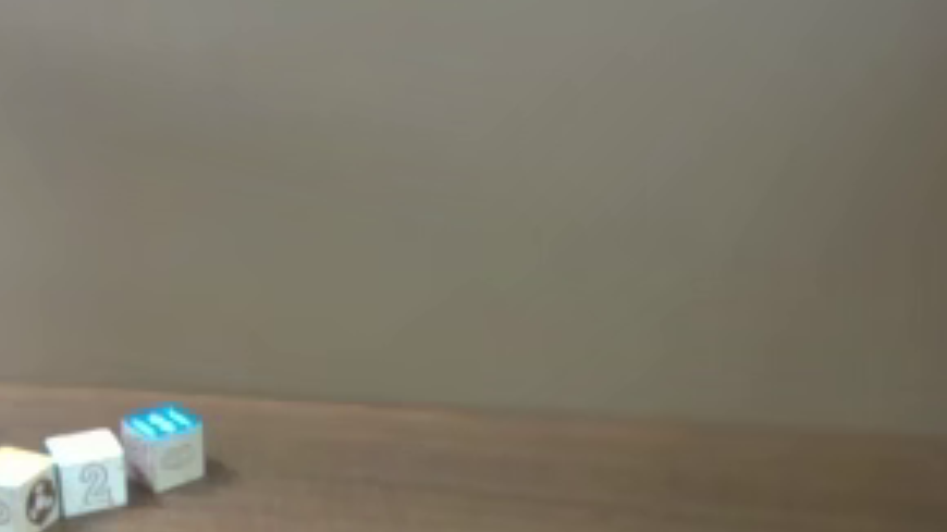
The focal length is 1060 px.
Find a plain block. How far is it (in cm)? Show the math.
Location: (86, 452)
Endpoints: (82, 431), (97, 511)
Apparent size = sqrt((97 - 82)**2 + (511 - 431)**2) = 81 px
True size ~ 3.9 cm
Distance from the camera = focal length * true size / apparent size = 1060 * 3.9 / 81 = 51.0 cm
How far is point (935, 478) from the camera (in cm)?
59.8
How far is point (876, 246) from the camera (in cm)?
60.1
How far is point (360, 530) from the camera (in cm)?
50.5
